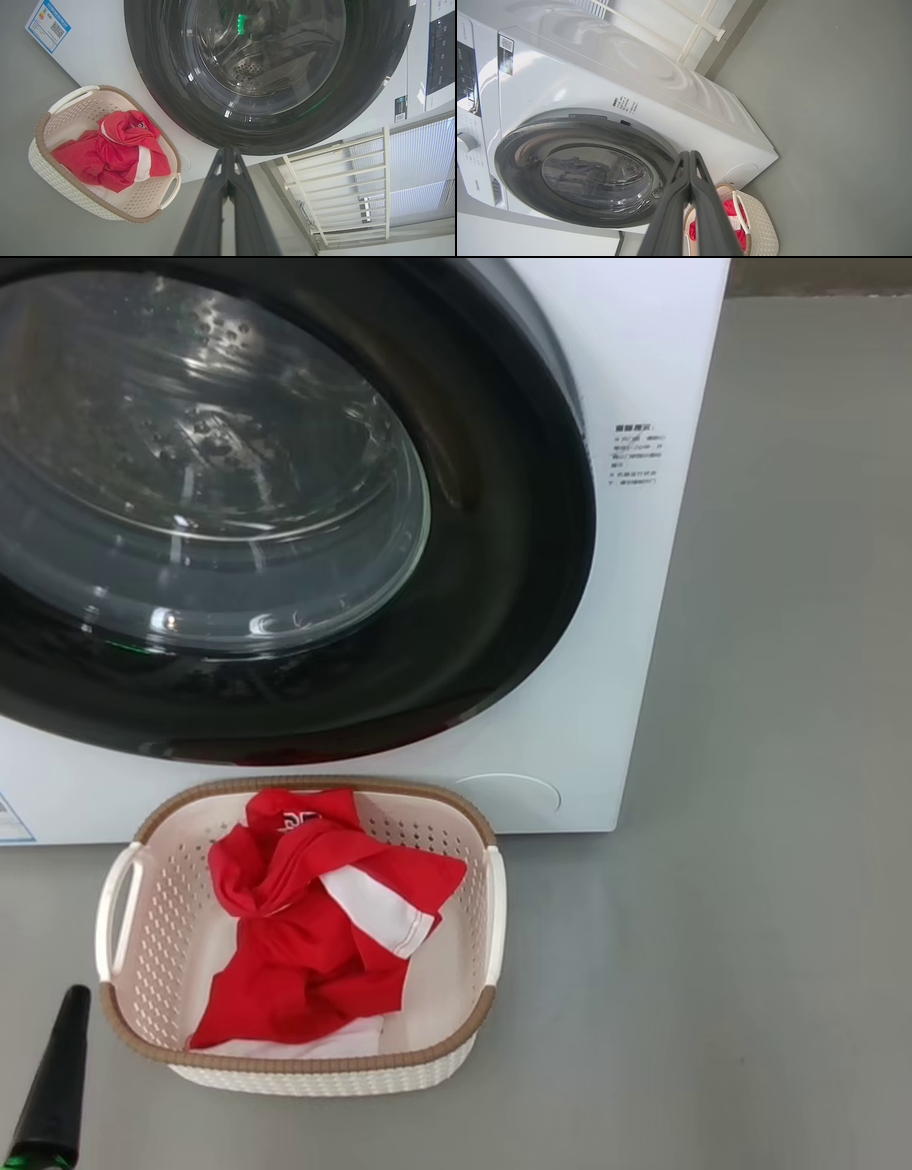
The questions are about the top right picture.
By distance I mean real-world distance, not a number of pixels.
Measured point to point, point (746, 89) and point (575, 88) are 26.9 in apart.
Seen from the camera, point (746, 89) lies at a depth of 31.3 in.
The z-distance from the camera to point (744, 11) is 35.7 in.
Relative to the camera, point (871, 215) sits at a depth of 12.0 in.
In this image, the depth of point (517, 87) is roughly 12.7 in.
A string stretched from point (789, 99) to point (871, 215) would measure 14.5 in.
The scene depth at point (859, 43) is 16.9 in.
Checking point (575, 88) against point (789, 99), the one with less depth is point (575, 88).
